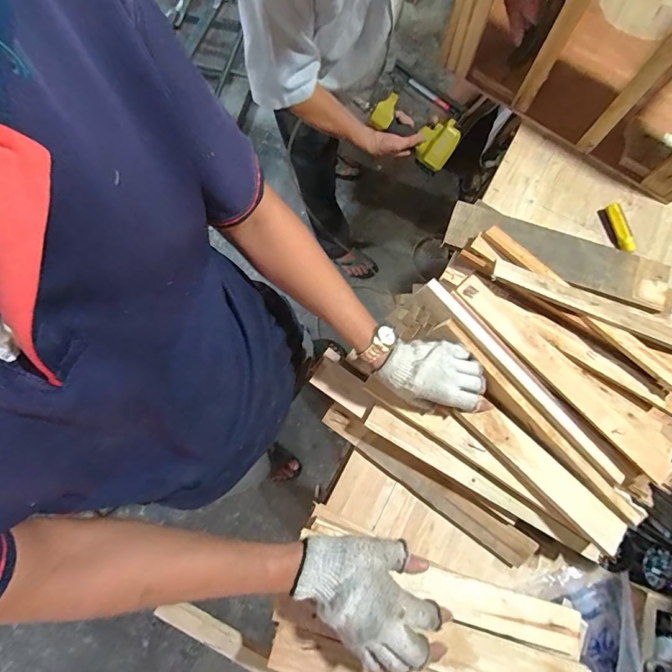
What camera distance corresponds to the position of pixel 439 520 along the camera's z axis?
0.597 metres

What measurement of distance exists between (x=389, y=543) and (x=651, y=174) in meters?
0.772

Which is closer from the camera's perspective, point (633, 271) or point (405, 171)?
point (633, 271)

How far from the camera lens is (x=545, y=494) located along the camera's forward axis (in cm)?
52.2

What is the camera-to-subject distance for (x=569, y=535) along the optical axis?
0.534 m

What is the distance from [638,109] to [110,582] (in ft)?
3.556

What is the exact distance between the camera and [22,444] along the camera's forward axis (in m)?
0.226

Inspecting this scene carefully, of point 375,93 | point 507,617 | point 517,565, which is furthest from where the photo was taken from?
point 375,93

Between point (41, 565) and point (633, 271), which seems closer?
point (41, 565)

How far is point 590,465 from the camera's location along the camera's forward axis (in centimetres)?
51.1

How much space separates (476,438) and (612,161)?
0.593 metres

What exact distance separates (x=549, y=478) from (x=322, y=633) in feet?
1.157

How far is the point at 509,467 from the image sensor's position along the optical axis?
1.754 feet

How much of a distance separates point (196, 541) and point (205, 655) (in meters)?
1.233

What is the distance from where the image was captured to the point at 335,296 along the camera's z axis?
484mm

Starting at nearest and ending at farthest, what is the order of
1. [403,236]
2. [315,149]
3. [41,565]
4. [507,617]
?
[41,565]
[507,617]
[315,149]
[403,236]

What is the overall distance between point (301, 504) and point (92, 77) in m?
1.232

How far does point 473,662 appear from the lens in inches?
17.32

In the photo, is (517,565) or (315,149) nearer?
(517,565)

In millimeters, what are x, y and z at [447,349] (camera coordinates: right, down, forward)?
(152, 18, 520)

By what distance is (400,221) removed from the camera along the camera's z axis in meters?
1.541

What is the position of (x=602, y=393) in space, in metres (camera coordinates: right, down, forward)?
(0.370, 0.080, 0.530)

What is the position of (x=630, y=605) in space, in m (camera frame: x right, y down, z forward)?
(0.403, 0.369, 0.522)
